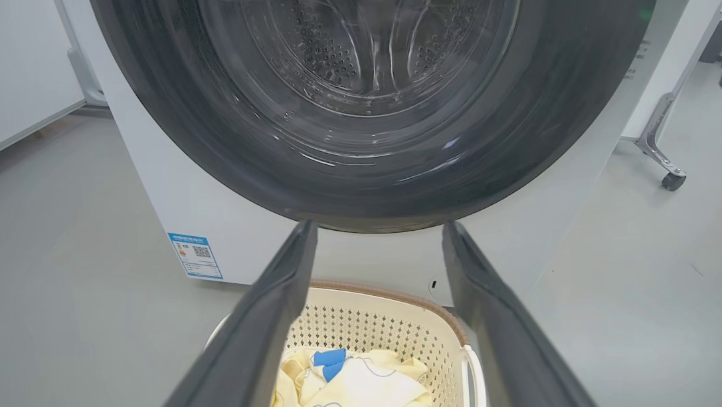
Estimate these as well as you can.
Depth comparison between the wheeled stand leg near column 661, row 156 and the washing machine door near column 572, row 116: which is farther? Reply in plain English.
The wheeled stand leg is the more distant one.
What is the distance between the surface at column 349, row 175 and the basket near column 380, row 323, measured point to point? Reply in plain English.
It comes to 222 mm.
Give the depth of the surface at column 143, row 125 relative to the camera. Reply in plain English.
Looks like 397 mm.
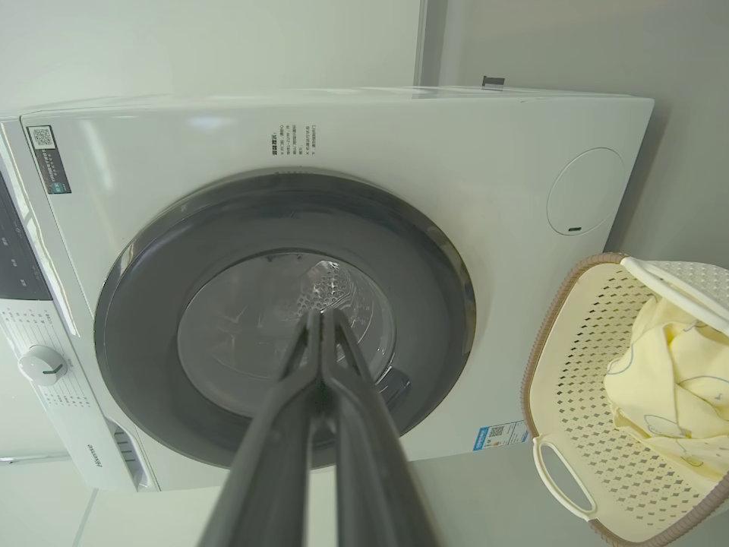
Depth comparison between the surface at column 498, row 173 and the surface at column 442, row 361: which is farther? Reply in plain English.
The surface at column 442, row 361 is the more distant one.
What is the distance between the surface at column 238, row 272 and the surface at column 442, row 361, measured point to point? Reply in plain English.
It comes to 296 mm.
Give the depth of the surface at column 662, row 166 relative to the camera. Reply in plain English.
Looks like 486 mm.
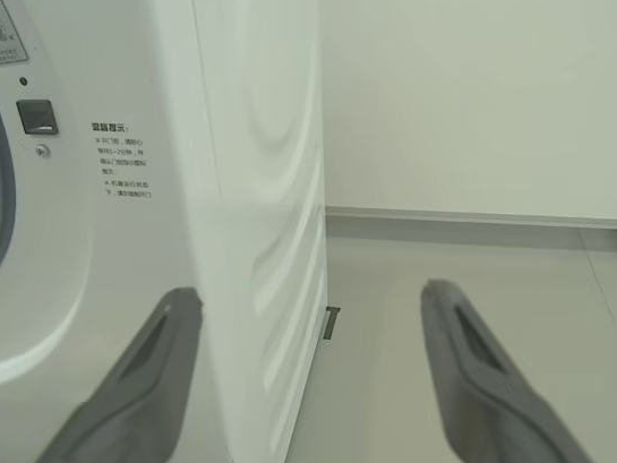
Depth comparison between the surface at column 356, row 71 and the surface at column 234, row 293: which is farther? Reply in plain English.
The surface at column 356, row 71 is the more distant one.
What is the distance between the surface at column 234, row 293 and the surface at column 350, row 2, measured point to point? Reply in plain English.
It comes to 609 mm.
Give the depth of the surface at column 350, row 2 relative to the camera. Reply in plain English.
Looks like 866 mm.
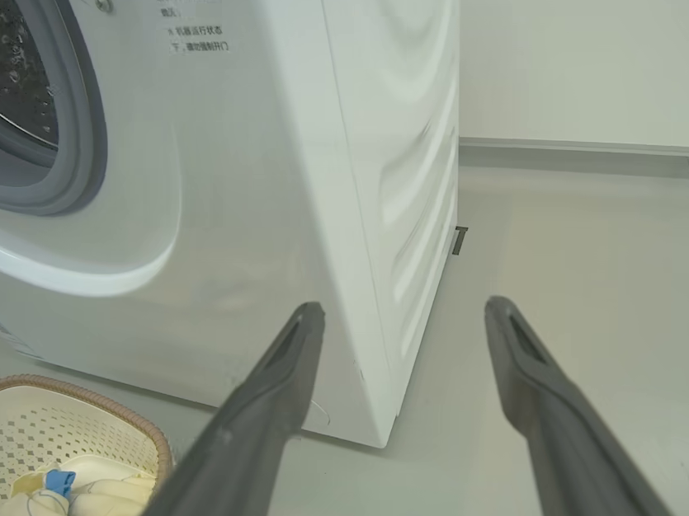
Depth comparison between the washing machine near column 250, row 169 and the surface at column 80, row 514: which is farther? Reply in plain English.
The surface at column 80, row 514 is the more distant one.
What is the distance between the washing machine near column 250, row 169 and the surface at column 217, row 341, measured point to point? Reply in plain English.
It comes to 209 mm.
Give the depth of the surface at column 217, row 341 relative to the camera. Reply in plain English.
Looks like 380 mm.
